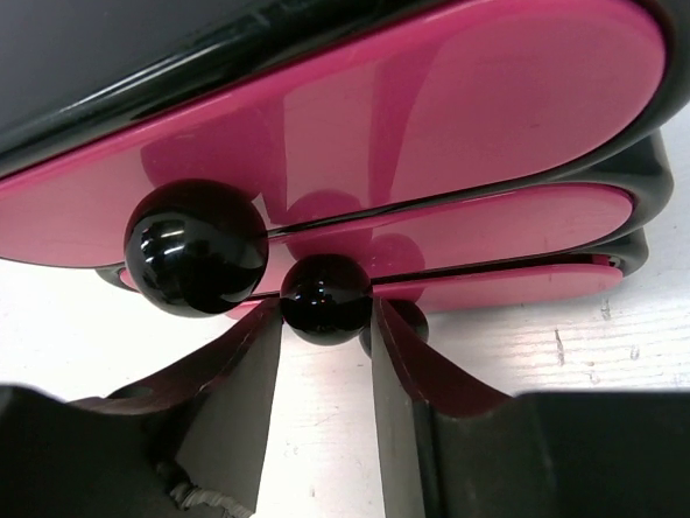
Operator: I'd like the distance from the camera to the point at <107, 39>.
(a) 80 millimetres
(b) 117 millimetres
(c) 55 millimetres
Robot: a
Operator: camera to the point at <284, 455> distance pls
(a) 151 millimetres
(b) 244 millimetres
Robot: b
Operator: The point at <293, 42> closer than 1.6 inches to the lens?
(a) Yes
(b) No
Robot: b
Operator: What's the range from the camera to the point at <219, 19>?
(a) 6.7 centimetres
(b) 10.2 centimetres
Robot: a
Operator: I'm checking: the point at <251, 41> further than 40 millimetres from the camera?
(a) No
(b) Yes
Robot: b
